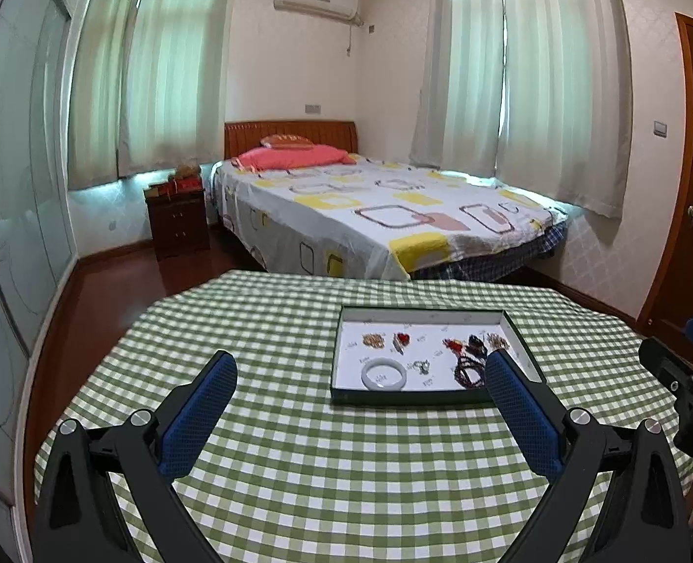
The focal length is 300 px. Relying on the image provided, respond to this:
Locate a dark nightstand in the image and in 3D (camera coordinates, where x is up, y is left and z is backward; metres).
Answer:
(178, 219), at (0.428, 1.215, -1.902)

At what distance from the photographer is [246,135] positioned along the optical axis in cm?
223.5

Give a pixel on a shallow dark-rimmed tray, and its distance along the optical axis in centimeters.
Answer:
(519, 340), 47.2 centimeters

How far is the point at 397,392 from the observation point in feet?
1.237

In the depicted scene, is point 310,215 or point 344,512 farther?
point 310,215

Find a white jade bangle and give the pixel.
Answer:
[384,375]

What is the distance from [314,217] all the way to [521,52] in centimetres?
171.7

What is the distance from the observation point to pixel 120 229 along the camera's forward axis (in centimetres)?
192.8

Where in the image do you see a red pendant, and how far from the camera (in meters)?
(402, 339), 0.517 meters

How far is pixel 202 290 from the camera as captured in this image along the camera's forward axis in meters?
0.675

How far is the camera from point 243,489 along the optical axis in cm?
27.0

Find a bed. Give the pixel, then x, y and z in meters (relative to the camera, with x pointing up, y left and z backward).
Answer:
(376,212), at (0.234, -0.102, -1.005)

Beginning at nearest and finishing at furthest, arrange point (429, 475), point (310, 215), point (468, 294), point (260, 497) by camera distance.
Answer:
point (260, 497) → point (429, 475) → point (468, 294) → point (310, 215)

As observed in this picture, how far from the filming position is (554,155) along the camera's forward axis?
4.348 feet

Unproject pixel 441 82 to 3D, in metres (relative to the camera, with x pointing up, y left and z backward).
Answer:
(1.465, -0.685, -1.799)

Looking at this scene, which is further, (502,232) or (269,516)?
(502,232)

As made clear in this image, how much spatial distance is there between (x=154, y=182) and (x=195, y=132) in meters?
0.515

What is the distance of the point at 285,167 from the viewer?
2.027 m

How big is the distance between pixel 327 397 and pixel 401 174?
1.789m

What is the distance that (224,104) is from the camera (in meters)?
1.949

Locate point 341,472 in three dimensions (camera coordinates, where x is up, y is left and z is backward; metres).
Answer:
(-0.223, 0.008, -0.303)

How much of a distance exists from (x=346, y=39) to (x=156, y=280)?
279.9 cm
